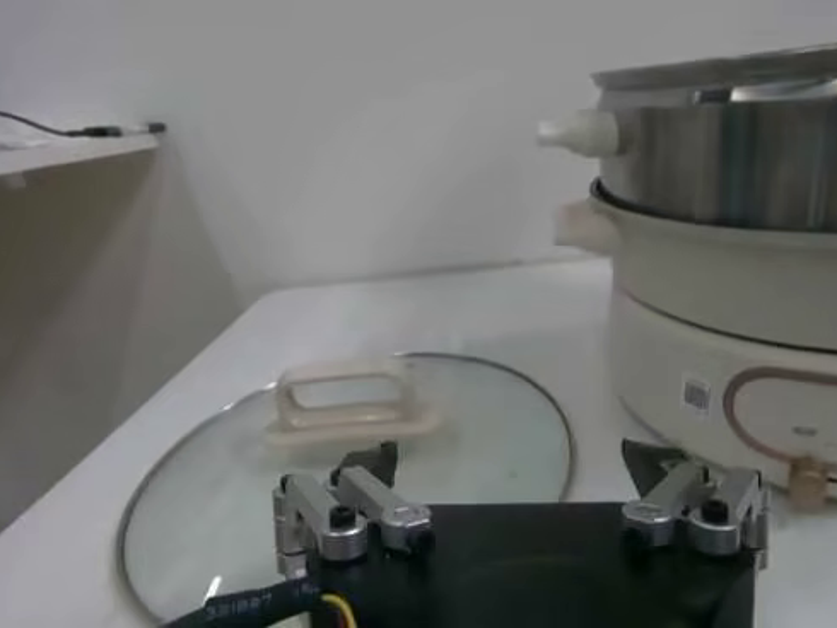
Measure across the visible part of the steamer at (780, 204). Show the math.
Actual size ≈ 20.6 cm
Endpoints: (780, 52), (780, 485)
Apparent size = 485 - 52 = 433 px
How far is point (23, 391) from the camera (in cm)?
81.6
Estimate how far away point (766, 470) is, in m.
0.292
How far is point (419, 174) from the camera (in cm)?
68.8
